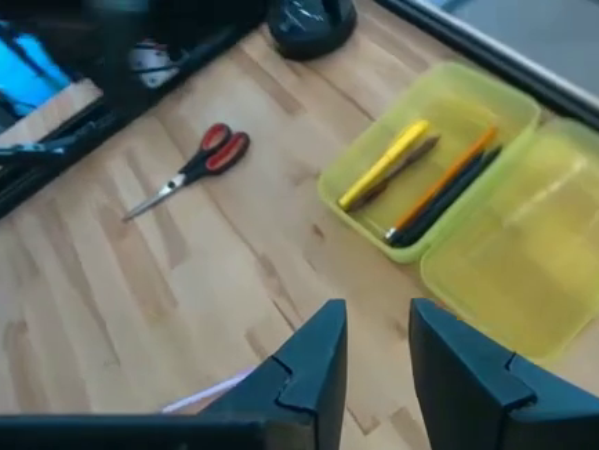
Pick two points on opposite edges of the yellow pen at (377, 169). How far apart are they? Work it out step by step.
Actual size ≈ 13.8 cm
Edge pixels: (341, 207), (425, 120)
Size in pixels = √((425 - 341)² + (207 - 120)²) = 121 px
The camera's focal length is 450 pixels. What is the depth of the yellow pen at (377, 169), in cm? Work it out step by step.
Depth = focal length · actual size / size in pixels = 450 · 13.8 / 121 = 51.3 cm
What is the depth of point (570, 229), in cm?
41.6
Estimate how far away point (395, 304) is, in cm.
43.3
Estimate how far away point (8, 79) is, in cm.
189.5
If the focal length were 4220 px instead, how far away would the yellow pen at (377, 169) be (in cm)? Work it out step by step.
Depth = focal length · actual size / size in pixels = 4220 · 13.8 / 121 = 481.3 cm
